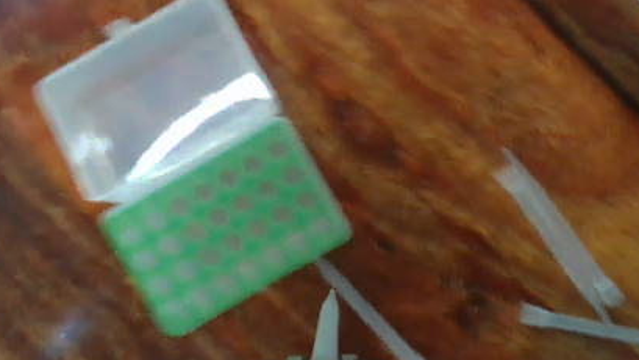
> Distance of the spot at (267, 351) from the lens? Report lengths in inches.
22.3
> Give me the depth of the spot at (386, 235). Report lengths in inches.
22.0
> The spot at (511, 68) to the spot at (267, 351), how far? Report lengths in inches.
11.6
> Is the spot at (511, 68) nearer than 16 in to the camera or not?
no
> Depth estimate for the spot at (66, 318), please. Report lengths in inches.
22.4
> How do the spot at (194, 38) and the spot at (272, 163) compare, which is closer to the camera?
spot at (272, 163)
